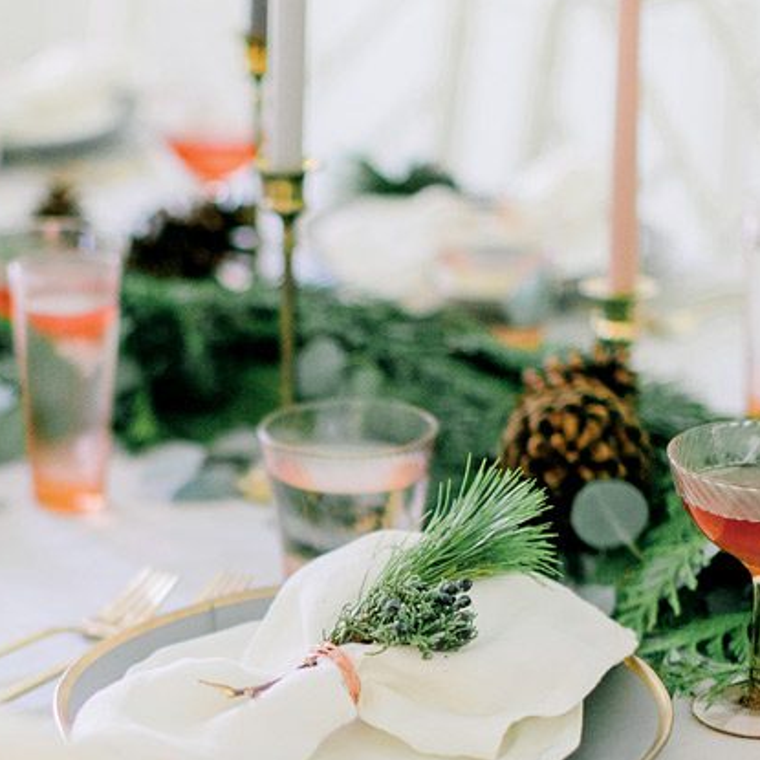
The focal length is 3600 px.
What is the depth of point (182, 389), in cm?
214.5
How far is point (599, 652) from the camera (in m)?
1.604
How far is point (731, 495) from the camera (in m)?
1.597
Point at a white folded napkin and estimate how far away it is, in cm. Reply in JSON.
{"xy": [356, 678], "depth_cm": 156.5}
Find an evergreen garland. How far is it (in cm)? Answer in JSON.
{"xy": [180, 352], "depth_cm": 214.4}
